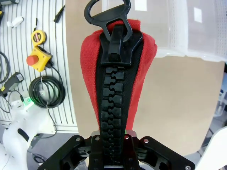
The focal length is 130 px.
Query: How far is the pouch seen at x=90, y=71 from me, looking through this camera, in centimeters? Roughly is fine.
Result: Somewhere near 9 centimeters.
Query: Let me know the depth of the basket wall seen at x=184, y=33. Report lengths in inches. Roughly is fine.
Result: Looks like 11 inches.
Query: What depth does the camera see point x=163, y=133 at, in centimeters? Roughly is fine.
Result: 47 centimeters or so.
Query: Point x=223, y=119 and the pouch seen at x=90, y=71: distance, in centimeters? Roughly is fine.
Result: The distance is about 235 centimeters.
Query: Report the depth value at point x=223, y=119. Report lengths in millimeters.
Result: Depth: 1509 millimeters.
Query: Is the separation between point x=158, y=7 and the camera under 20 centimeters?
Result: no
